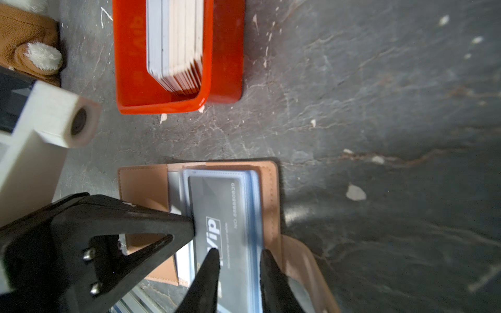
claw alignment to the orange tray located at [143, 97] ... Left: 7.3 centimeters, up: 6.5 centimeters.
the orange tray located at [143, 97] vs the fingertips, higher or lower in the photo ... Higher.
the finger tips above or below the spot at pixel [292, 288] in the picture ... Above.
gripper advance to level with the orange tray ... 8.0 centimeters.
